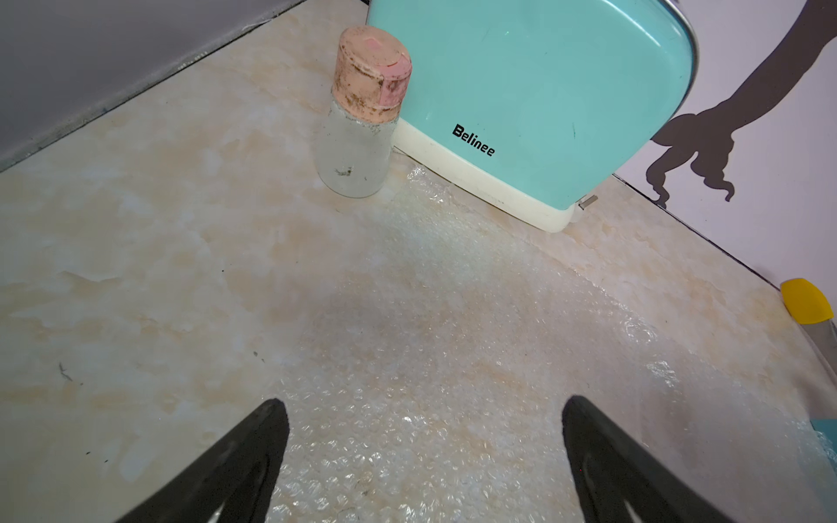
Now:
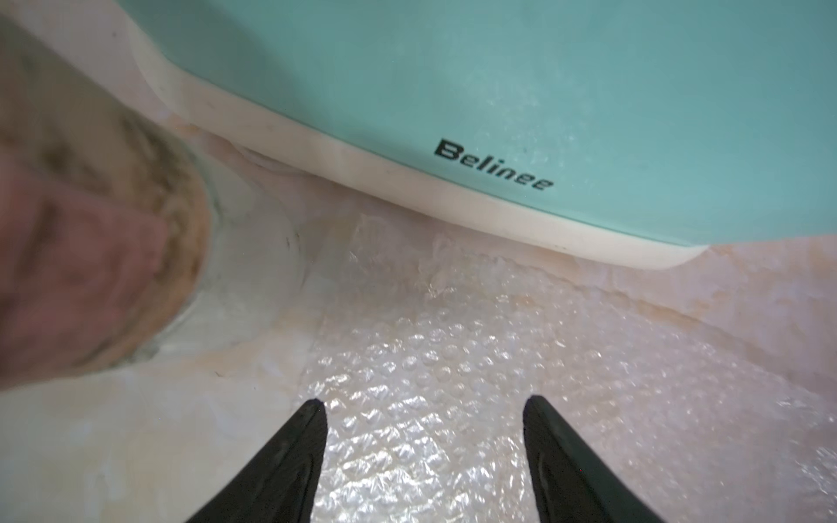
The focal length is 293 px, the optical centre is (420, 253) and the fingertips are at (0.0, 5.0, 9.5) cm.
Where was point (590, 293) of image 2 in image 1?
[518, 241]
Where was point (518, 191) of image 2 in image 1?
[480, 157]
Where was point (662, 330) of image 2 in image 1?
[555, 270]
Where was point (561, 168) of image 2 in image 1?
[500, 141]
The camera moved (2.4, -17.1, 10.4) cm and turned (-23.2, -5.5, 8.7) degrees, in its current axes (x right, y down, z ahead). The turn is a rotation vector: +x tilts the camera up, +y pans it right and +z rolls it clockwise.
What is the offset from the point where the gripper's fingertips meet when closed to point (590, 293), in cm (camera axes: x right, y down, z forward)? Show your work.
In image 1: (518, 241)
Lens distortion: small
With the camera's turn undone = (518, 241) rotated by (23.2, 5.5, -8.7) degrees = (551, 89)
Disparity in y = 89 - 293 = -204 px
Pixels from centre = 89 - 253 = -164 px
Depth = (focal length × move down - pixels from centre × move ahead) / disparity = (293 × (-17.1) - (-164) × 10.4) / (-204) = (-5010.3 - (-1705.6)) / (-204) = -3304.7 / (-204) = 16.2 cm
Right of the camera = (x - centre x) × depth / focal length = (590 - 420) × 16.2 / 293 = 9.4 cm
Down from the camera = (y - centre y) × depth / focal length = (293 - 253) × 16.2 / 293 = 2.2 cm
Offset = (right, down, depth) - fingertips = (9.4, 2.2, 16.2) - (0.0, 5.0, 9.5) = (9.4, -2.8, 6.7) cm
If I closed now, would that point be between the fingertips? no
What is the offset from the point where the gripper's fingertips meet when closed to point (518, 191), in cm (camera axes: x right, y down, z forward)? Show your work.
In image 1: (480, 157)
Lens distortion: small, but non-square pixels can throw off triangulation
Estimated depth ≈ 10.5 cm
Right of the camera = (x - centre x) × depth / focal length = (518 - 420) × 10.5 / 293 = 3.5 cm
Down from the camera = (y - centre y) × depth / focal length = (191 - 253) × 10.5 / 293 = -2.2 cm
Offset = (right, down, depth) - fingertips = (3.5, -2.2, 10.5) - (0.0, 5.0, 9.5) = (3.5, -7.2, 1.0) cm
If I closed now, would that point be between the fingertips? no
